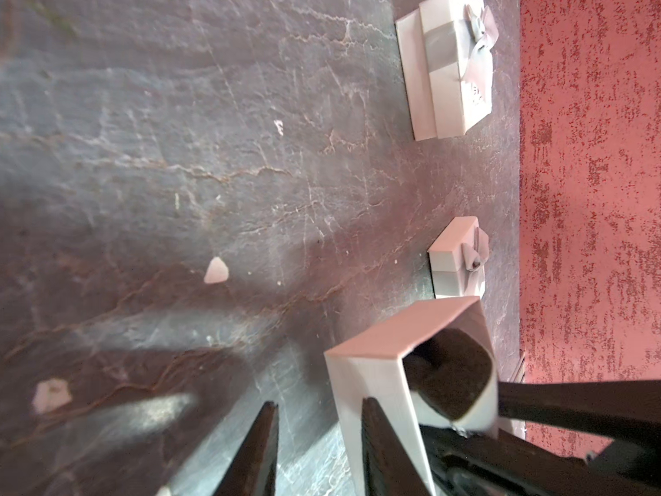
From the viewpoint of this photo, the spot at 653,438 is 3.5 inches away.
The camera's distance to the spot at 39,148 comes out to 2.5 inches.
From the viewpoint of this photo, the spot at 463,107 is 7.4 inches away.
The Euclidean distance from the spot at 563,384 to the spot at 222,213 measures 5.0 inches.
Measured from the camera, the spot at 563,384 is 4.0 inches away.
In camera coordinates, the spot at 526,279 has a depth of 23.4 inches.
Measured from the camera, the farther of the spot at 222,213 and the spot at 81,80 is the spot at 222,213.
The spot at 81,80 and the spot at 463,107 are 7.5 inches apart.
